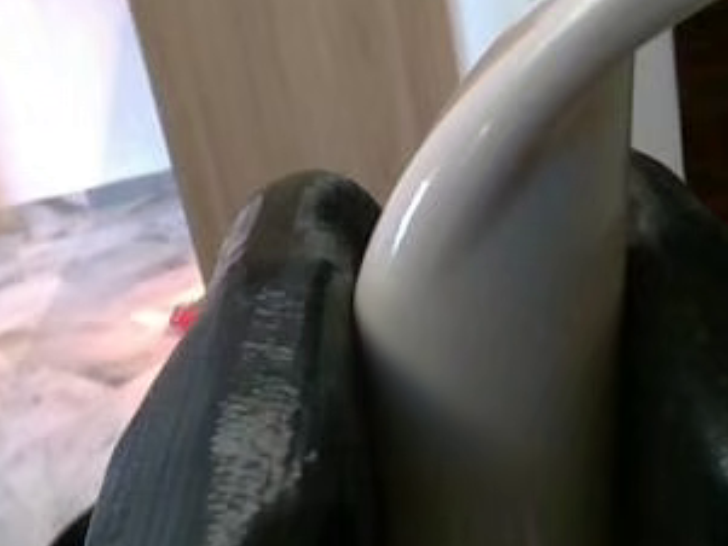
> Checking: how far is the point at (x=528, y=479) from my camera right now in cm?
7.1 centimeters
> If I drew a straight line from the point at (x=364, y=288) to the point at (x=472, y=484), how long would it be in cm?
1.6 centimeters
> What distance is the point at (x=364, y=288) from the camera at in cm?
6.7 centimeters
